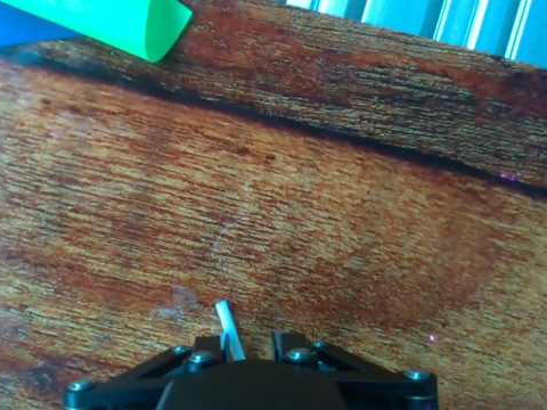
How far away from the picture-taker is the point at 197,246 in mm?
268

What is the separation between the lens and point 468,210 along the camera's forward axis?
271mm

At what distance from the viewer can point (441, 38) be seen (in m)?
0.269

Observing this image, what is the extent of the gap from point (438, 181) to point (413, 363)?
9.6 centimetres

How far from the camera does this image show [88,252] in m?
0.266

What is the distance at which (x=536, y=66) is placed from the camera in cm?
27.1

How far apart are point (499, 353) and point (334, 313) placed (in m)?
0.089

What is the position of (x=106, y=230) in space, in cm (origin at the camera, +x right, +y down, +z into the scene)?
(-8.7, 1.3, 26.6)

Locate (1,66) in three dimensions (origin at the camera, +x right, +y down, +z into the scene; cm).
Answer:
(-14.0, -7.1, 26.2)

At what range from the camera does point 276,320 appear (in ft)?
0.886

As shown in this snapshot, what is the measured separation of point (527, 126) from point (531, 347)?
115 millimetres

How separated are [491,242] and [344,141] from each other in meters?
0.092

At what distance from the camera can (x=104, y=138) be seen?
0.868ft

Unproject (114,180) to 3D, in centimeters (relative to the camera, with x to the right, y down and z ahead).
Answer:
(-8.3, -1.3, 26.5)

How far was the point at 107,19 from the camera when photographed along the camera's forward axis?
0.798ft

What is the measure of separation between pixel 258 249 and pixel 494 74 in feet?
0.500

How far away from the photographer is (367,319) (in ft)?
0.891

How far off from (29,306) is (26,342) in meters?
0.018
